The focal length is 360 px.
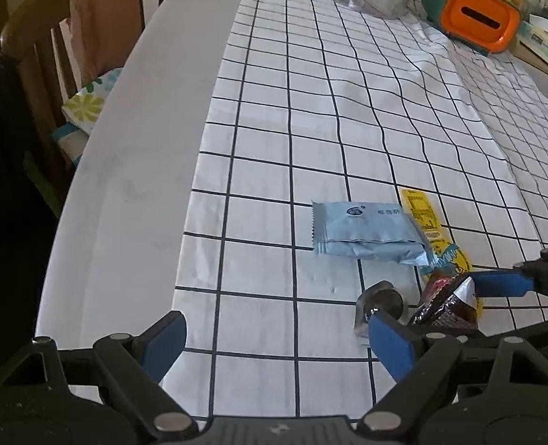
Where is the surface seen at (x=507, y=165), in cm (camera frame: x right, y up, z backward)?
(28.4, 7.2, -36.8)

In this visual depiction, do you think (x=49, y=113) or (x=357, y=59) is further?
(x=49, y=113)

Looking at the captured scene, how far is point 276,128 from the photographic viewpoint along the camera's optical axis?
0.315 meters

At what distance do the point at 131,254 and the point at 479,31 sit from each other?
2.533 feet

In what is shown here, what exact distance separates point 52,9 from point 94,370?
24.37 inches

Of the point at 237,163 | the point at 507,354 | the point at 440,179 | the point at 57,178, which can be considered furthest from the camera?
the point at 57,178

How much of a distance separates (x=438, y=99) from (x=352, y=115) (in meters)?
0.171

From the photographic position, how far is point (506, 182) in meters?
0.349

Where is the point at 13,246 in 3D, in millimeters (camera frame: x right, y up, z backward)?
(-395, -34, -437)

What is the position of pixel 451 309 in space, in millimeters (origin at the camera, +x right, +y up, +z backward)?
(104, -50, -187)

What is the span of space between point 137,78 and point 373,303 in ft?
1.000

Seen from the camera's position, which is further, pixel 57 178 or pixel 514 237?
pixel 57 178

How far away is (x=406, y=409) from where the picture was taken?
0.198ft

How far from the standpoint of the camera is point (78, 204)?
0.757ft

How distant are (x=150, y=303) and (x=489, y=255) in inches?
11.07

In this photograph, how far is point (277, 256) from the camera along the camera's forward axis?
0.238 meters

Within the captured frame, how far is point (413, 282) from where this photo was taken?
9.74 inches

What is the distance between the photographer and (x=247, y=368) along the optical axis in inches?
7.49

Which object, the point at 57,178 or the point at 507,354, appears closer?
the point at 507,354

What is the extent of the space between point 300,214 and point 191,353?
0.415 ft

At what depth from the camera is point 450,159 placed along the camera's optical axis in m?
0.348

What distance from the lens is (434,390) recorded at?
0.066 m

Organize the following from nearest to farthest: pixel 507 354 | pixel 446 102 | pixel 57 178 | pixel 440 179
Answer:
1. pixel 507 354
2. pixel 440 179
3. pixel 446 102
4. pixel 57 178
